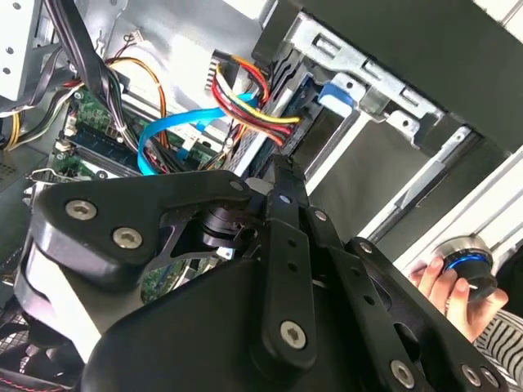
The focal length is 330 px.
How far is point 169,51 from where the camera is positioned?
0.957 ft

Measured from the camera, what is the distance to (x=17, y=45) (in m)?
0.143

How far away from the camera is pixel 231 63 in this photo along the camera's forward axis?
0.171m

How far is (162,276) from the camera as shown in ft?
1.366

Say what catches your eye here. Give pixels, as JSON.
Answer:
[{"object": "blue ring", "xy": [463, 259]}]

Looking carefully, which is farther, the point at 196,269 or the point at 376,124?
the point at 196,269

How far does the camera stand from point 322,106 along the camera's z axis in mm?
164

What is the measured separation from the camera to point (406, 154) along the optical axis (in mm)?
212

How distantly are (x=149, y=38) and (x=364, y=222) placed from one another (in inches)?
9.50

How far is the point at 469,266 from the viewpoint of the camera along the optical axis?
378 millimetres

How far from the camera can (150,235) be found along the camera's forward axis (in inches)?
2.94

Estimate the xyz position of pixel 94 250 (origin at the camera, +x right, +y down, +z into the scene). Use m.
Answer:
(-0.033, 0.011, 0.064)

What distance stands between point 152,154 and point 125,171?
0.068 metres

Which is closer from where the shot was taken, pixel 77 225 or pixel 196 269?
pixel 77 225

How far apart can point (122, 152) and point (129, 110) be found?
0.042m

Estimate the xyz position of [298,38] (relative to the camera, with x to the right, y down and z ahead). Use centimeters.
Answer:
(1.6, -6.5, 13.4)

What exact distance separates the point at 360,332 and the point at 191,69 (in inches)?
11.20

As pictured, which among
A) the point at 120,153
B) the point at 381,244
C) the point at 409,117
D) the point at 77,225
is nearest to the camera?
the point at 77,225
